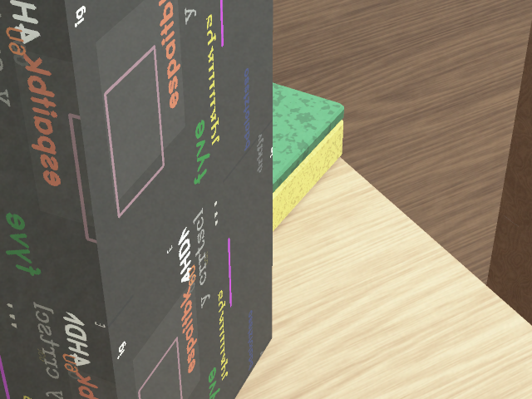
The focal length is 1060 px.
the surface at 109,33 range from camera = 20.5 cm
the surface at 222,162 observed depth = 27.5 cm
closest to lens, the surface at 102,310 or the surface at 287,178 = the surface at 102,310
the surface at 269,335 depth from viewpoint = 35.4 cm
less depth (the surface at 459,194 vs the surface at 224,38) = the surface at 224,38
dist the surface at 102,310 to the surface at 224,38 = 7.2 cm
